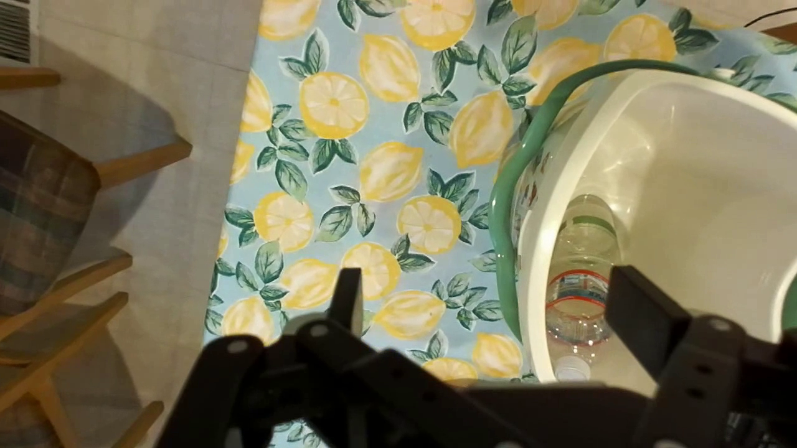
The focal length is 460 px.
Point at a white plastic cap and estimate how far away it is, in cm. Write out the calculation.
Pixel: (571, 369)
Edges: (554, 368), (589, 368)
Size in the image = 589 - 554 = 35 px
Real size ~ 2.9 cm
Depth = focal length * real size / size in the image = 460 * 2.9 / 35 = 38.1 cm
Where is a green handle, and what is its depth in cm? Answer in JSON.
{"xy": [499, 213], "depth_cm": 48.5}
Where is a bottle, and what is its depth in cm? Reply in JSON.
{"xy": [574, 328], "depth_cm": 42.1}
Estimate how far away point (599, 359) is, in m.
0.418
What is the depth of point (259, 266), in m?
0.594
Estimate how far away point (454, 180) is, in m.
0.558
